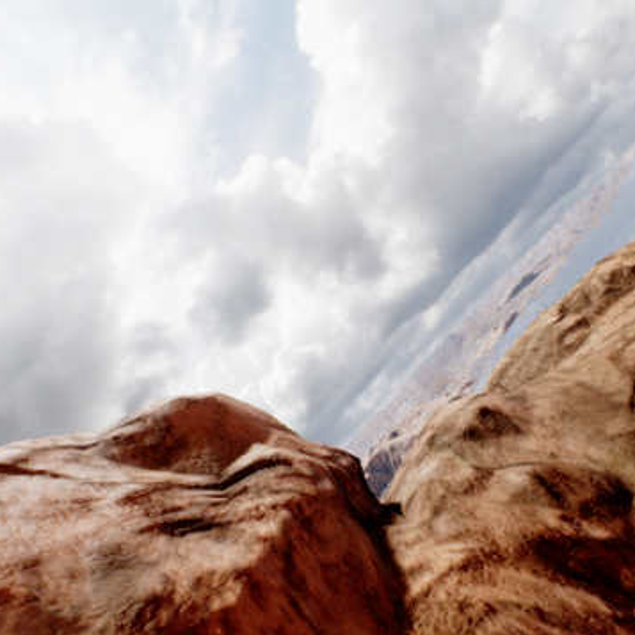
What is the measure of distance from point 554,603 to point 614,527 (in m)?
1.45

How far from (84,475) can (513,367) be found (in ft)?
29.9

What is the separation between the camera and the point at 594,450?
21.8 feet

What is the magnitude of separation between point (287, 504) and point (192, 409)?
308 centimetres

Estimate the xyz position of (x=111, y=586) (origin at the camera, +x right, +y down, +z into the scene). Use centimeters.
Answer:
(-146, 193, 394)

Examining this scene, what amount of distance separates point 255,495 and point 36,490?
6.66 feet

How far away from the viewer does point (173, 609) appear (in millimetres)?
3600

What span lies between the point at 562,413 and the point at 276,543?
4856 millimetres

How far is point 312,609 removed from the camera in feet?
13.4

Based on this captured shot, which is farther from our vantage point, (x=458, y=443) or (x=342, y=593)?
(x=458, y=443)

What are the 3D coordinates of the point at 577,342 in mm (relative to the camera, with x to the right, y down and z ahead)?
(4876, 515, 10330)

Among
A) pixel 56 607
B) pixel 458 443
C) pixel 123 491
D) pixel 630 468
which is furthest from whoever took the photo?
pixel 458 443

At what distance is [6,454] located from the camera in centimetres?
608

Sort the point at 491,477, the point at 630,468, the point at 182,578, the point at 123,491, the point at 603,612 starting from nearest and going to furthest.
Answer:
the point at 182,578
the point at 603,612
the point at 123,491
the point at 630,468
the point at 491,477

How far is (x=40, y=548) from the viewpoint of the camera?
14.0 ft

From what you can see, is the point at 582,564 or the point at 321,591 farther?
the point at 582,564

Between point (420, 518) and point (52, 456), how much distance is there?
429cm

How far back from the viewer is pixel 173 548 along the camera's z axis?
447 cm

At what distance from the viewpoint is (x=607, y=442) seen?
6.58m

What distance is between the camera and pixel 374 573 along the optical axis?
4.93 metres

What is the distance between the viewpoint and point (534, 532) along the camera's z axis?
5343mm

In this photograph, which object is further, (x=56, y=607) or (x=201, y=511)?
(x=201, y=511)

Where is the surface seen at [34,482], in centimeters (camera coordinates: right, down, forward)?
(-271, 164, 556)
